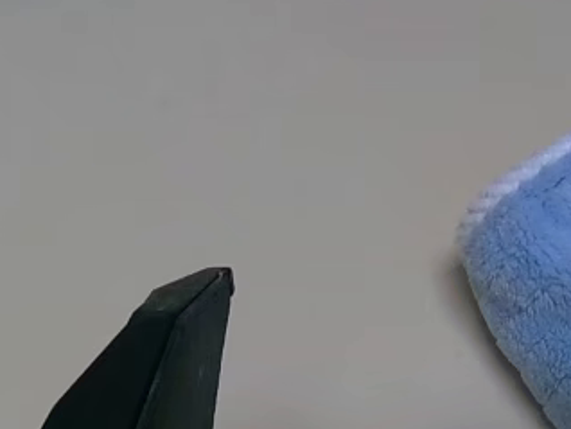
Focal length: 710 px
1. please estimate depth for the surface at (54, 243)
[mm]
282mm.
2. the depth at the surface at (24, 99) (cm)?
35.4cm.
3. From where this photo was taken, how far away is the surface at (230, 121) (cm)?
32.8cm.
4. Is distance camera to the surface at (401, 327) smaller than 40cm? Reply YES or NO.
YES.
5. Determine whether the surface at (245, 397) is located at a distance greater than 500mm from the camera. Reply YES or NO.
NO.
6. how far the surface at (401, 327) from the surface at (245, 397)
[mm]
57mm.
